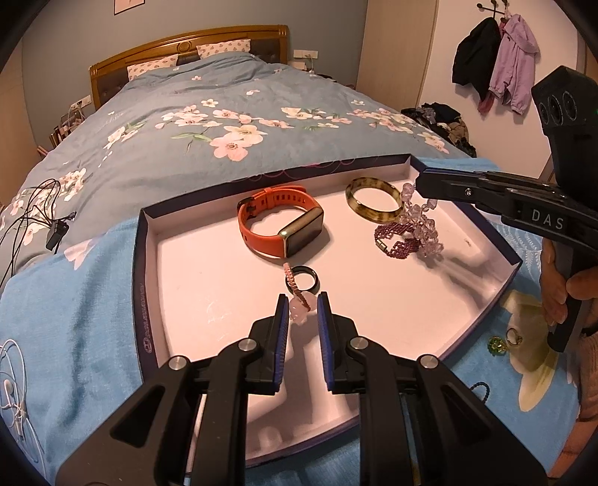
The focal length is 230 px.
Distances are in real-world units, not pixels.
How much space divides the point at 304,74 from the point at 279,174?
1.36 metres

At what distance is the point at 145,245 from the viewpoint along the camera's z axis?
0.14 m

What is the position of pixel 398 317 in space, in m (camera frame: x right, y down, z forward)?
(0.067, 0.053, 0.143)

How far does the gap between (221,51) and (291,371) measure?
78.08 inches

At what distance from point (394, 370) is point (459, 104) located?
189.2 cm

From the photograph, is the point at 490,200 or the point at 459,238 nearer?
the point at 490,200

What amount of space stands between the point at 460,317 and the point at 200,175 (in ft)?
1.26

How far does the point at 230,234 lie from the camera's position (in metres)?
0.18

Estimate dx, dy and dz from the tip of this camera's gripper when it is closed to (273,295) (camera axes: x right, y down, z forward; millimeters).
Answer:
(-18, 1, 18)

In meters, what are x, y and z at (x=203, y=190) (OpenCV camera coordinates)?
(-0.081, -0.042, 0.174)

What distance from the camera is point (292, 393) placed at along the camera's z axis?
0.11m

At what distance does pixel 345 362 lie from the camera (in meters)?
0.07

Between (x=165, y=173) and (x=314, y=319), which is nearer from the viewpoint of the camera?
(x=314, y=319)

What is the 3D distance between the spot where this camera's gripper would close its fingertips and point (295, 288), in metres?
0.008

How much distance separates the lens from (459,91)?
1110 mm

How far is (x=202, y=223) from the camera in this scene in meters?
0.18

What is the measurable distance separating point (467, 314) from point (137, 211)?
0.42 m

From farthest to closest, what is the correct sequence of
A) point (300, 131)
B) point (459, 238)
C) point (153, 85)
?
point (153, 85), point (300, 131), point (459, 238)

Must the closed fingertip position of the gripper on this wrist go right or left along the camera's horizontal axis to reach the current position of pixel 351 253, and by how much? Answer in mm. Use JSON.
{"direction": "right", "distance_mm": 39}

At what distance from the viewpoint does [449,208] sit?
0.725ft

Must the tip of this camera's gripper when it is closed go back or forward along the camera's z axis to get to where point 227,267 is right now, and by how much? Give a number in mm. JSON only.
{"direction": "forward", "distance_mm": 29}

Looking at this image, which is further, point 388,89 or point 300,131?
point 388,89

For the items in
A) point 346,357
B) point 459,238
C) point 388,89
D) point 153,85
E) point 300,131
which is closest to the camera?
point 346,357

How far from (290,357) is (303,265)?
6.7 cm

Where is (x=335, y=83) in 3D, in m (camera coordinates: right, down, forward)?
(0.184, -0.870, 1.043)

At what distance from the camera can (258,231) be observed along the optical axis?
0.19 metres

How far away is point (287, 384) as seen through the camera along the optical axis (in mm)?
111
